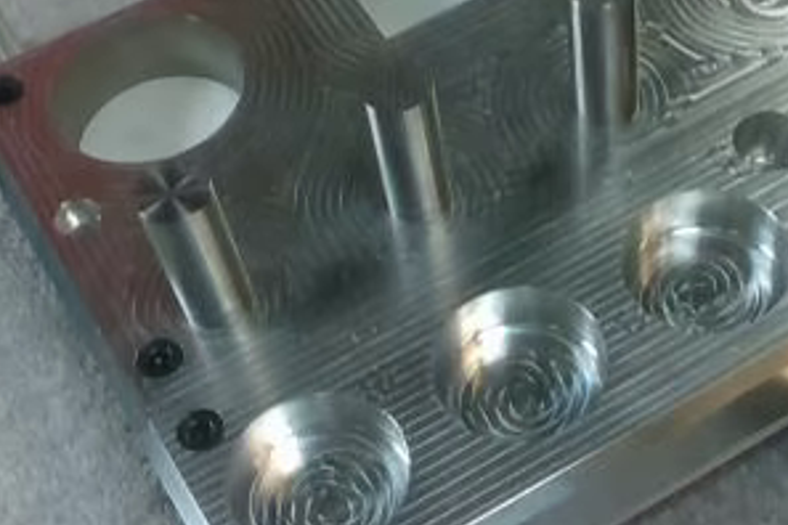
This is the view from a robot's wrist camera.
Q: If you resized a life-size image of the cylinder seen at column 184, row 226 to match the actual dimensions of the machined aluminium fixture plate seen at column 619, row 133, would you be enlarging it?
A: Yes.
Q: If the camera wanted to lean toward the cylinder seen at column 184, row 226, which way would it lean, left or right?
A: Left.
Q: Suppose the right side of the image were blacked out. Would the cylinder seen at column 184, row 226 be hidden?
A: No.
